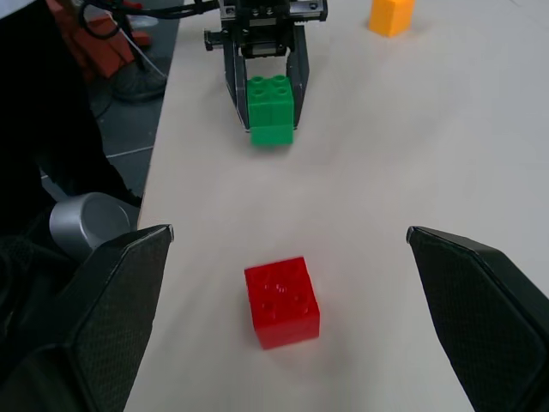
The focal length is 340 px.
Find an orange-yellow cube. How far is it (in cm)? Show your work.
Location: (391, 15)
Edge pixels: (370, 18), (411, 18)
Size in the image = 411 - 370 = 41 px
Physical size ~ 4.3 cm
Distance = focal length * physical size / size in the image = 340 * 4.3 / 41 = 35.7 cm
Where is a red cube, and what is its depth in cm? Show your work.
Location: (280, 295)
Edge pixels: (274, 262), (291, 343)
Size in the image = sqrt((291 - 274)**2 + (343 - 262)**2) = 83 px
Physical size ~ 3.9 cm
Distance = focal length * physical size / size in the image = 340 * 3.9 / 83 = 16.0 cm
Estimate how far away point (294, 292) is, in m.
0.150
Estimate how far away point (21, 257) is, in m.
0.287
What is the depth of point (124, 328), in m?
0.069
